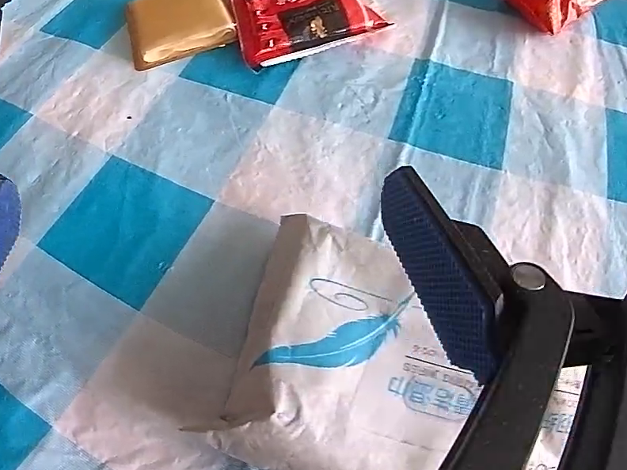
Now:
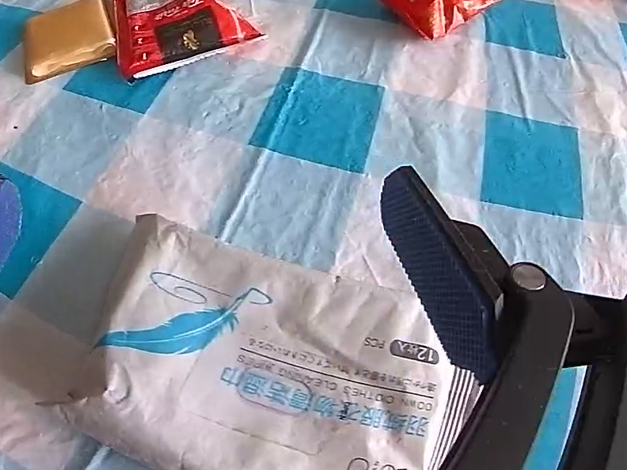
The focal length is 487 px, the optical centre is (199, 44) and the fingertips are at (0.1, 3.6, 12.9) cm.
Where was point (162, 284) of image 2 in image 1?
[322, 292]
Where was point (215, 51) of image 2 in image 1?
[344, 39]
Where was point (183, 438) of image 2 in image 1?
[355, 457]
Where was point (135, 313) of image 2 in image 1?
[298, 325]
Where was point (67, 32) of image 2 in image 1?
[179, 15]
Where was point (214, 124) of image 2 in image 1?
[350, 117]
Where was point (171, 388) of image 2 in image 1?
[341, 405]
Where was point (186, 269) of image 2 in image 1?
[345, 274]
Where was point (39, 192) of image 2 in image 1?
[163, 190]
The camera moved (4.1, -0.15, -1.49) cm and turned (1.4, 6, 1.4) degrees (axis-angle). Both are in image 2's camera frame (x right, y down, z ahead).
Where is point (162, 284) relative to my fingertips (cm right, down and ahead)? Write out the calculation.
In image 1: (322, 292)
Lens distortion: too large to triangulate
Depth by eye: about 15.7 cm
Right of the camera: about -1.3 cm
Down from the camera: about 8.5 cm
Offset = (right, down, depth) - fingertips = (-1.3, 8.5, 15.7) - (0.1, 3.6, 12.9) = (-1.4, 4.9, 2.8) cm
Between the fingers? no
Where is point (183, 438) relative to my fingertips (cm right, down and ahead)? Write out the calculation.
In image 1: (355, 457)
Lens distortion: too large to triangulate
Depth by eye: about 10.9 cm
Right of the camera: about -0.5 cm
Down from the camera: about 11.7 cm
Offset = (right, down, depth) - fingertips = (-0.5, 11.7, 10.9) - (0.1, 3.6, 12.9) = (-0.6, 8.1, -2.0) cm
Between the fingers? no
